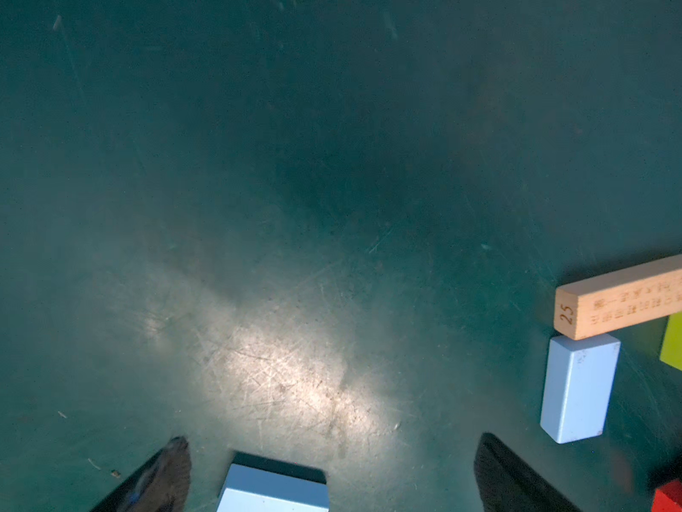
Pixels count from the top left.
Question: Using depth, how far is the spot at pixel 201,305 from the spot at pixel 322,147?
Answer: Approx. 8.7 centimeters.

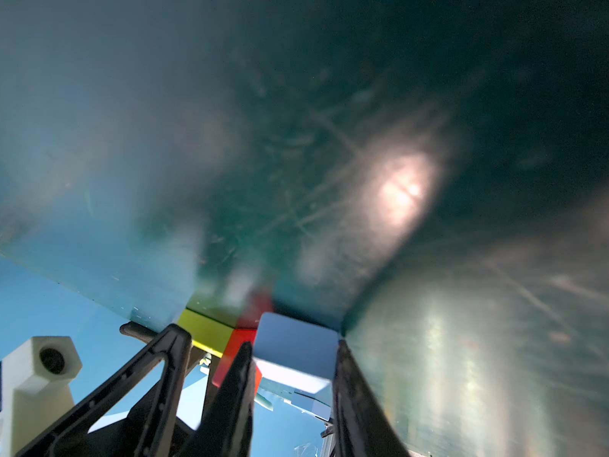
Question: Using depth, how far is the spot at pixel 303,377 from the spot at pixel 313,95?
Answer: Approx. 8.1 centimeters.

